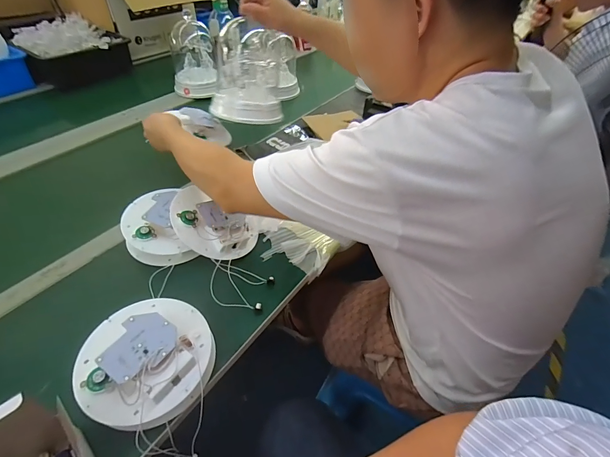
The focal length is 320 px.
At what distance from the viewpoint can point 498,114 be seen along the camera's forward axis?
0.315 metres

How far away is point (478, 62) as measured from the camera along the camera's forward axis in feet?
1.130

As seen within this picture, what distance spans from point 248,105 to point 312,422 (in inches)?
22.97

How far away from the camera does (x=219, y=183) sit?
447 millimetres

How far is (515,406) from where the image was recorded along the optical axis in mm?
252

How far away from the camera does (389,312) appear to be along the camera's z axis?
1.989ft

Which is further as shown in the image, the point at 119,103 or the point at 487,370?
the point at 119,103

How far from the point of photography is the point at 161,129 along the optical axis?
571 mm

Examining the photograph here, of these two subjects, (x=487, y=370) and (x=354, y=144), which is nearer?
(x=354, y=144)

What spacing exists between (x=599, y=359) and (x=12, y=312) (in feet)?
5.626

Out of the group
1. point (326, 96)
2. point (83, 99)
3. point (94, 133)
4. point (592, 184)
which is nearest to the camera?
point (592, 184)

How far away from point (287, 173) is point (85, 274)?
0.385 metres

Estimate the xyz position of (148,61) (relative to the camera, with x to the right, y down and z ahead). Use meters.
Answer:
(-0.517, -0.554, 1.084)

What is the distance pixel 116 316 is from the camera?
428mm

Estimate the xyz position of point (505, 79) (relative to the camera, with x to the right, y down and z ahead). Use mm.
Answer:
(207, -154, 331)

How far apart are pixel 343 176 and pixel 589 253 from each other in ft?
1.108

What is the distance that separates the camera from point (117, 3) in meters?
0.950

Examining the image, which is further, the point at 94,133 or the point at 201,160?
the point at 94,133

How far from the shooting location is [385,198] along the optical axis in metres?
0.348

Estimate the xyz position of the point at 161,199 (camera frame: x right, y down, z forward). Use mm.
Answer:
(-240, -48, 546)

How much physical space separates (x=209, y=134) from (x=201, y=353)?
47.3cm

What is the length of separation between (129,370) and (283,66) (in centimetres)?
86.6

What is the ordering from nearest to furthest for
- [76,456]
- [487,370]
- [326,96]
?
[76,456] → [487,370] → [326,96]
